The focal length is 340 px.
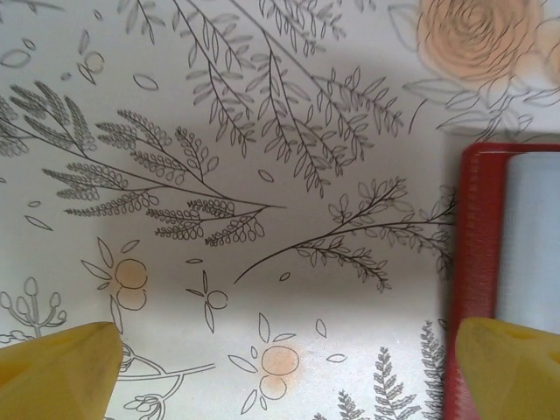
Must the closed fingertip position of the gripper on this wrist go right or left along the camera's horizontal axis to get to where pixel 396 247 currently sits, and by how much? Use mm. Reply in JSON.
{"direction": "right", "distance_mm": 37}

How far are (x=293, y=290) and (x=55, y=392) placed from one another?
69mm

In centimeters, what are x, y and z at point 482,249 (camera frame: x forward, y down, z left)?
(11.1, 1.3, -6.5)

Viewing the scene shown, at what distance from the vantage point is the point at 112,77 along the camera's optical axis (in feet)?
0.346

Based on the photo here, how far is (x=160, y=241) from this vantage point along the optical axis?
0.111 meters

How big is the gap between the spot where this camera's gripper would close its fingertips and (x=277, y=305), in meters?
0.022

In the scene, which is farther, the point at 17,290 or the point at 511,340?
the point at 17,290

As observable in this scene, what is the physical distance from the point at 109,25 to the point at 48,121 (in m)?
0.035

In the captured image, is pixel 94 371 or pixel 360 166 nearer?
pixel 94 371

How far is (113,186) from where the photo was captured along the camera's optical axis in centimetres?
10.9

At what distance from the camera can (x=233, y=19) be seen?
10.5cm

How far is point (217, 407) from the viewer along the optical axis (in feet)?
0.386

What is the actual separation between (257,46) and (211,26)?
0.051ft

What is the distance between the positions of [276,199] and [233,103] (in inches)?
1.31

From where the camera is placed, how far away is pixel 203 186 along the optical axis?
0.110m

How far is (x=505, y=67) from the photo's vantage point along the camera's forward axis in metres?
0.110

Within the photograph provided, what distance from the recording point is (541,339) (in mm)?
75

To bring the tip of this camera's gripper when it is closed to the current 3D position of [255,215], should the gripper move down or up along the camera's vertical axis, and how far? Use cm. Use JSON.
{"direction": "up", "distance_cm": 3.3}

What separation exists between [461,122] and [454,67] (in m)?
0.018

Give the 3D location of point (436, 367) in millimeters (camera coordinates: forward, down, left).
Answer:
(120, 56, -54)

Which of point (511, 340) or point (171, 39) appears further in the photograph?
point (171, 39)

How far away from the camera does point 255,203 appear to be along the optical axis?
111 millimetres

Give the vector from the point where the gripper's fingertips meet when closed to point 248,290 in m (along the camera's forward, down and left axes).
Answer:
(0.020, -0.008, 0.013)

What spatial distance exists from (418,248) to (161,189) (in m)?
0.087

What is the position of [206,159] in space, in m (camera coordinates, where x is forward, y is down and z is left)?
(0.109, -0.016, 0.024)
